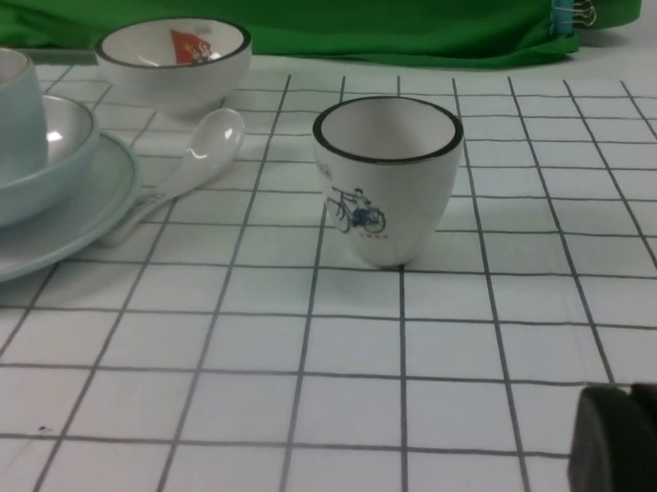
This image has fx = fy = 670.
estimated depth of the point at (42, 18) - 654 mm
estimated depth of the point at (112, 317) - 339 mm
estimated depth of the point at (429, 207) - 341 mm
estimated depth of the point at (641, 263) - 381 mm
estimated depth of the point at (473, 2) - 609 mm
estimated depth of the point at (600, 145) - 496 mm
